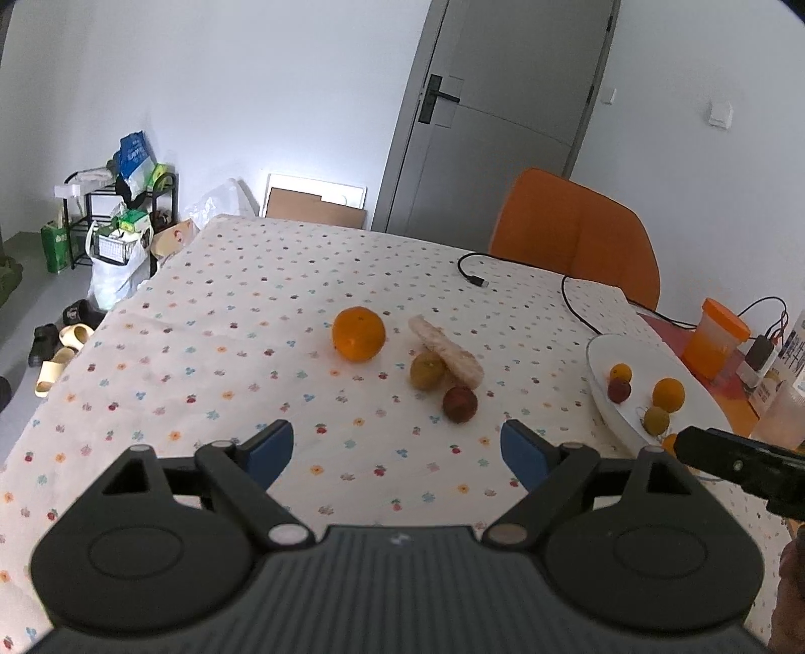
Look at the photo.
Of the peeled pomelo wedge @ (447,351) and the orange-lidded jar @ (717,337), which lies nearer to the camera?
The peeled pomelo wedge
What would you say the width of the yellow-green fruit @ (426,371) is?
About 0.025m
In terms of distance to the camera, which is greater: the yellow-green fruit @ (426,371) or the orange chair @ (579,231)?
The orange chair
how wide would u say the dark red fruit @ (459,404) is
About 0.026m
